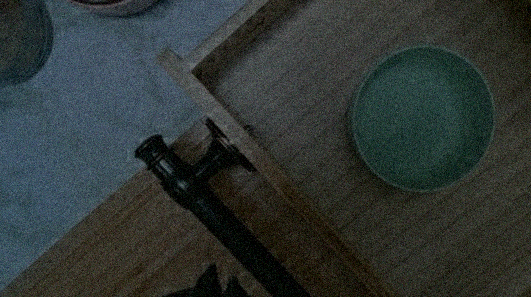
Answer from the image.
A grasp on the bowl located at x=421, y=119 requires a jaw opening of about 11.5 cm.
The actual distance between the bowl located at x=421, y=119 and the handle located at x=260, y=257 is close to 18.2 cm.
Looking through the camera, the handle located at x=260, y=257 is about 36.7 cm away.
